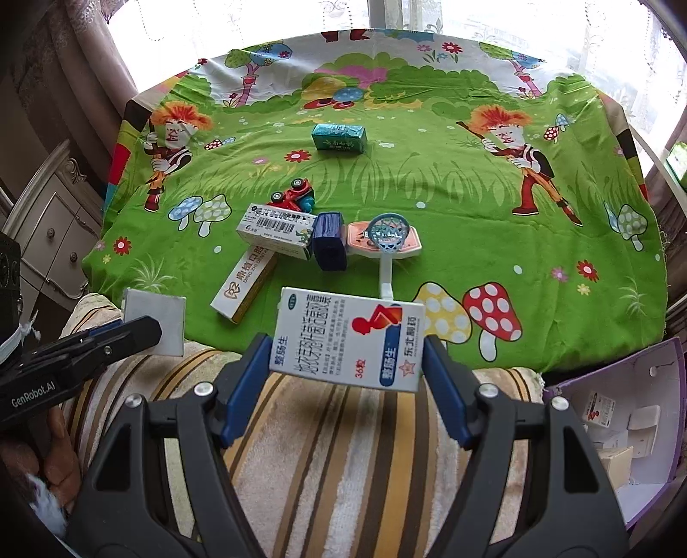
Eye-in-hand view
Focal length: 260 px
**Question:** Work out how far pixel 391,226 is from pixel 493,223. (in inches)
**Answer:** About 5.3 inches.

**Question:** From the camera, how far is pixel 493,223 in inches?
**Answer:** Somewhere near 10.0 inches.

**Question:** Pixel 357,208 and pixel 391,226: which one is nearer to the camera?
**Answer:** Pixel 391,226, I think.

